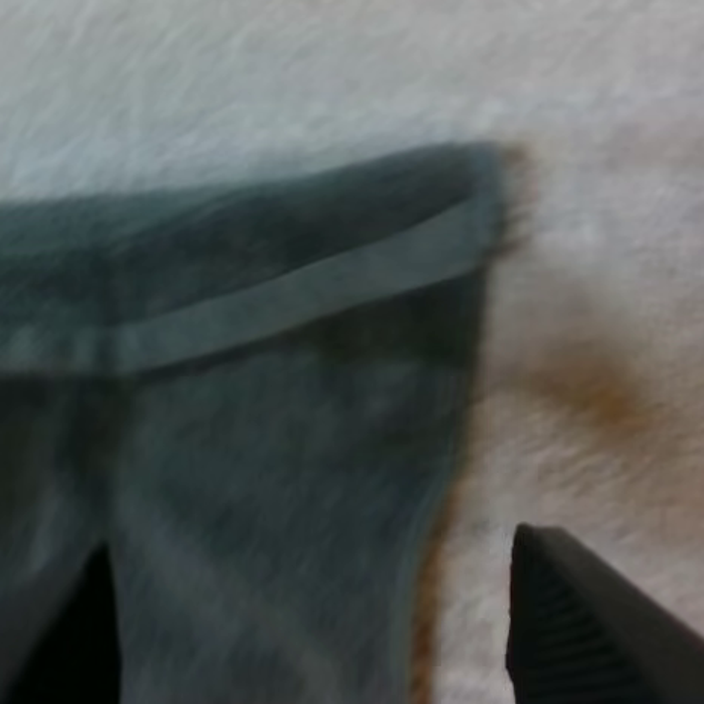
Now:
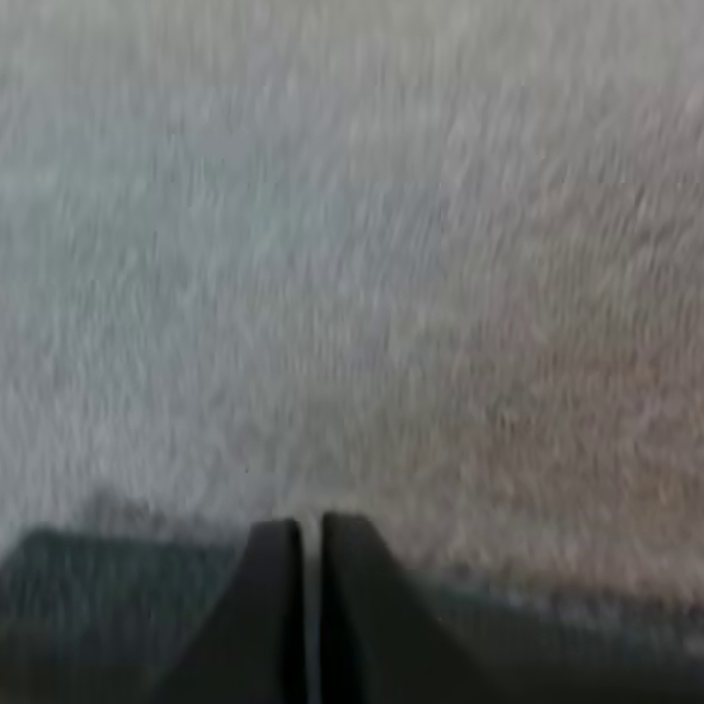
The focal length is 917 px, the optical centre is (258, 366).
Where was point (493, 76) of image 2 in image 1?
out of view
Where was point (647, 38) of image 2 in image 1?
out of view
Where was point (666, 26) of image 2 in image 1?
out of view
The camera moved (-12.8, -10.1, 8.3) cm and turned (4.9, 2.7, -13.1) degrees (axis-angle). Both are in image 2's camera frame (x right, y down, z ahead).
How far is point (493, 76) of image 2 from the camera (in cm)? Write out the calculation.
Same point in image 1: out of view, so can't triangulate
Estimated depth ≈ 30.1 cm
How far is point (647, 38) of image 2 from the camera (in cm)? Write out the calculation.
Same point in image 1: out of view, so can't triangulate
Estimated depth ≈ 28.7 cm
